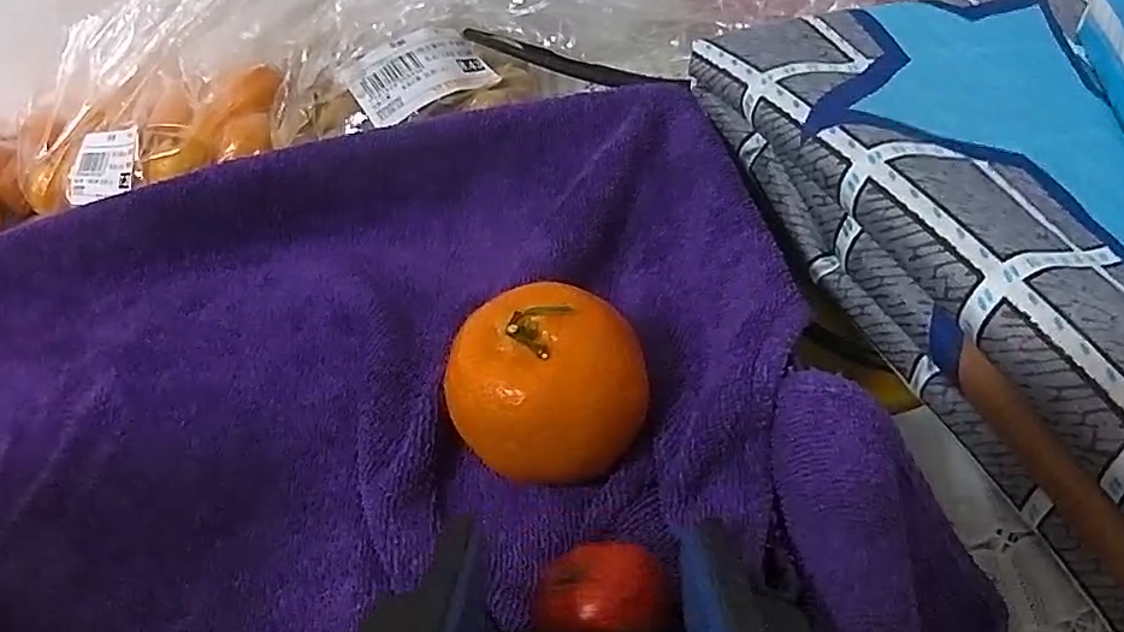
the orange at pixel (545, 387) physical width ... 41 millimetres
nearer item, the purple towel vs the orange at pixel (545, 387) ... The orange
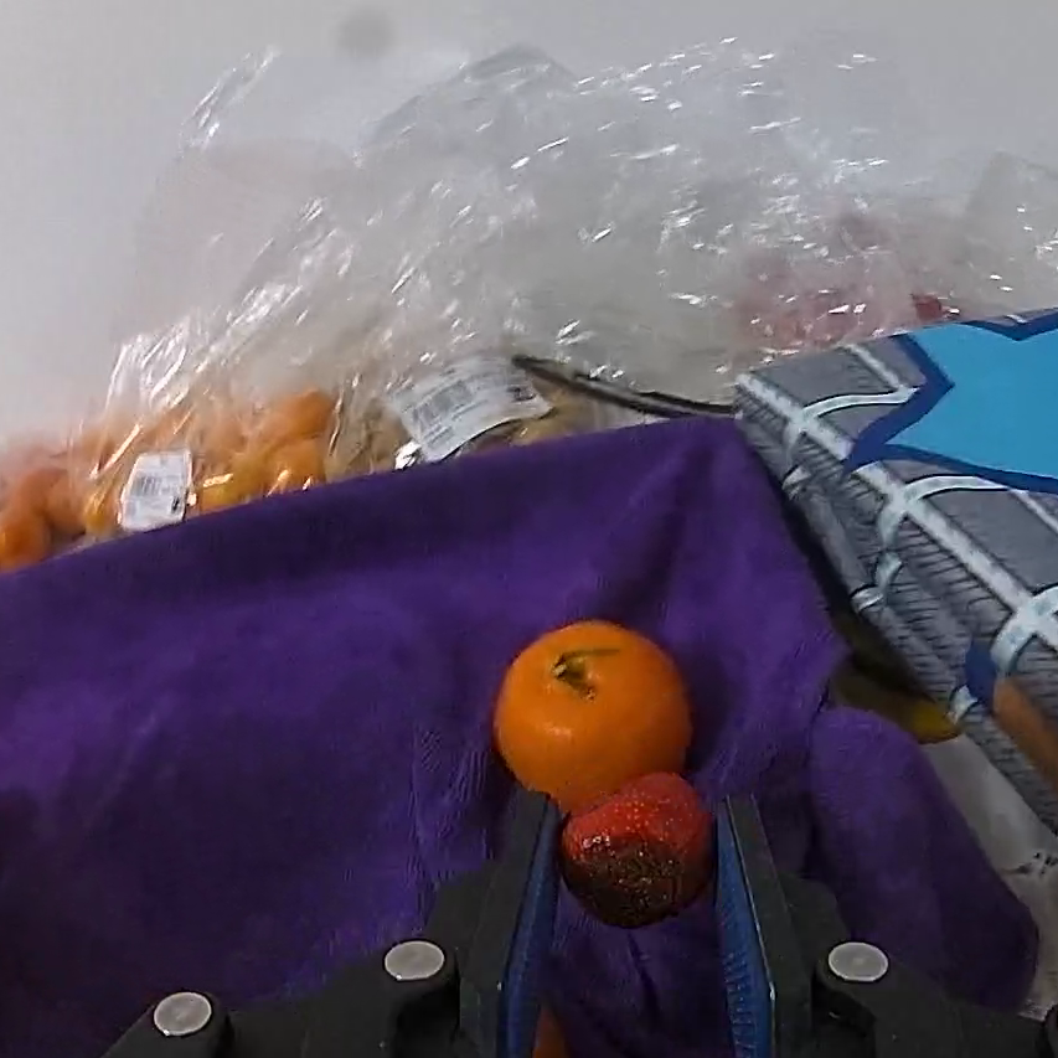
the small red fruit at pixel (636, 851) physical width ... 23 millimetres
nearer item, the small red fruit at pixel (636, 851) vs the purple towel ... The small red fruit
